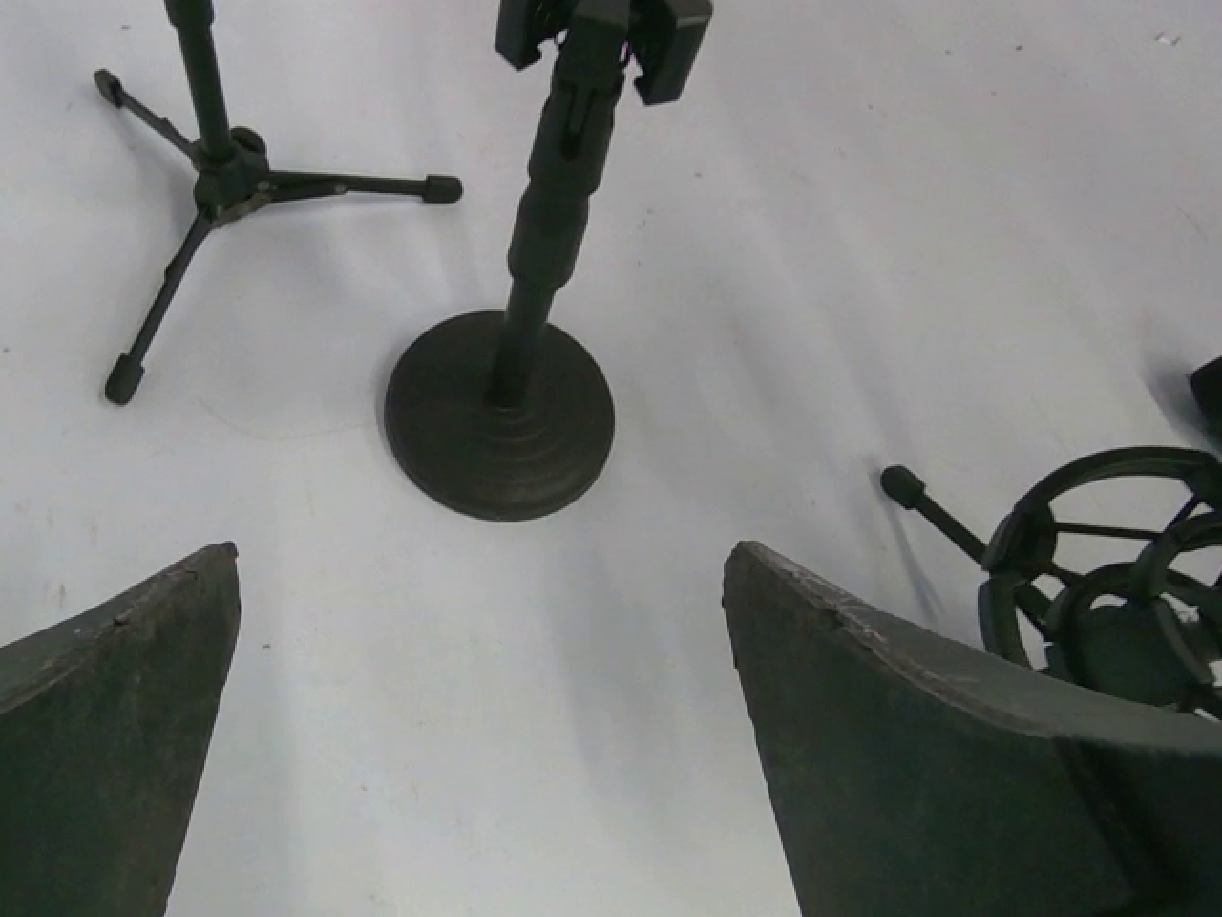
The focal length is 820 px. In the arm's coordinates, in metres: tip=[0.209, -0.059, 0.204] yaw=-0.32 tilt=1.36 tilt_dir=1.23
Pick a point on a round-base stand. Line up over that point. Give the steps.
Round-base stand: pixel (501, 411)
Spot straight below the gripper: (432, 743)
Offset right in the picture ≈ 0.026 m
Offset up in the picture ≈ 0.145 m
Picture right, in the arm's axes = (cos(yaw), sin(yaw)) = (cos(-0.32), sin(-0.32)) = (0.949, -0.315)
Picture up, in the arm's axes = (-sin(yaw), cos(yaw)) = (0.315, 0.949)
Move = offset right × picture right + offset up × picture up = 0.026 × (0.949, -0.315) + 0.145 × (0.315, 0.949) = (0.070, 0.129) m
Target = tip + move = (0.209, -0.059) + (0.070, 0.129) = (0.279, 0.070) m
Distance to move = √(0.070² + 0.129²) = 0.147 m
Lined up before moving (within 0.02 m)? 0.147 ≥ 0.02, so no
